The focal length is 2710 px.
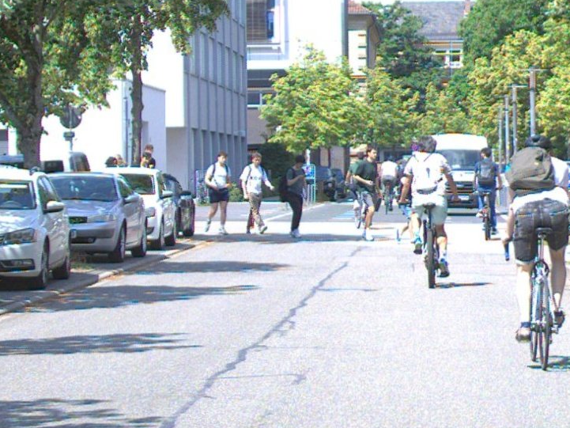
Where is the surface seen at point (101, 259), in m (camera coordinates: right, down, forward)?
(-2.66, 0.66, 39.53)

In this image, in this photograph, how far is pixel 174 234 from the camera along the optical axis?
47.7 m

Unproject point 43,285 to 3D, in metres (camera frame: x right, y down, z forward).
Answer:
(-3.01, 0.89, 34.17)

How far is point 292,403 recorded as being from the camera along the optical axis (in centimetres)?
1702

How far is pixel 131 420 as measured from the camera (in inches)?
630

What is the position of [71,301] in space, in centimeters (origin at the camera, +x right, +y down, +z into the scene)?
(-242, 98, 3109)

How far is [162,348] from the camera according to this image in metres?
22.3

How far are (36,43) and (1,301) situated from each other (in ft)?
36.1

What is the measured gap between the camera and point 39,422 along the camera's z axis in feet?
52.7

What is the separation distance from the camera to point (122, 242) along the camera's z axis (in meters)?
41.5

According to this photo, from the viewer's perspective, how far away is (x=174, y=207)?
4794cm

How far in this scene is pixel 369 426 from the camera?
15395 millimetres

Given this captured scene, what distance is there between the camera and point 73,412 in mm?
16625
